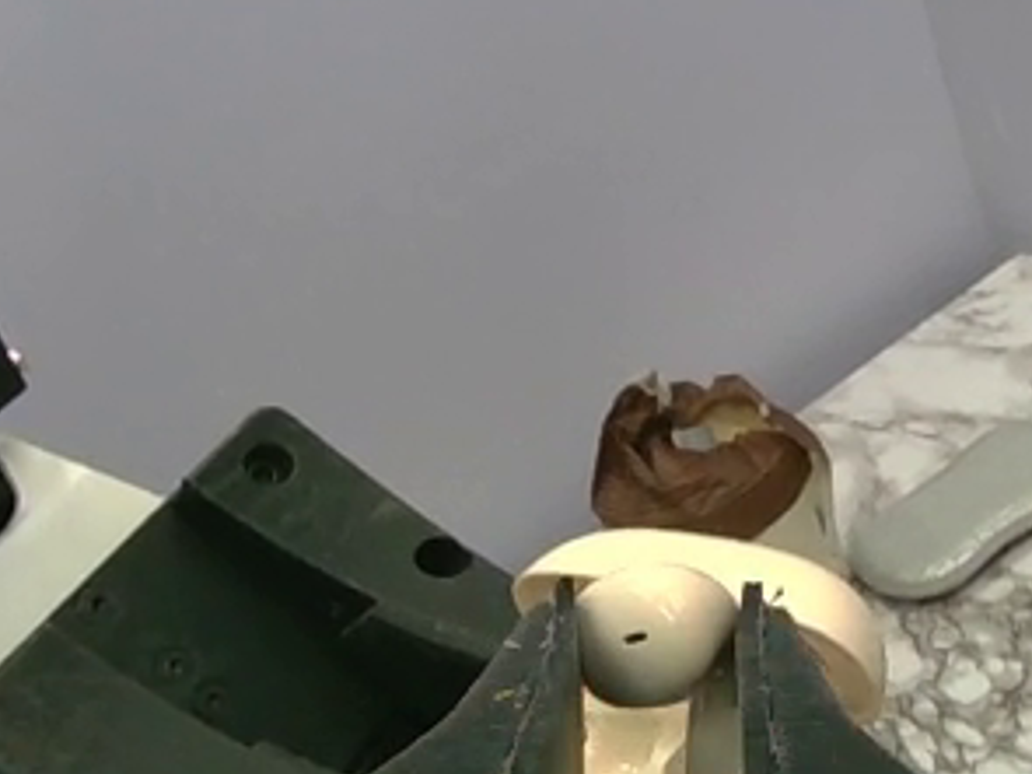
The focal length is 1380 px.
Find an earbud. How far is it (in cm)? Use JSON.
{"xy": [655, 621], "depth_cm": 14.5}
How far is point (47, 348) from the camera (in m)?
0.71
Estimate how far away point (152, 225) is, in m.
0.72
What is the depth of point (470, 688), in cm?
12.0
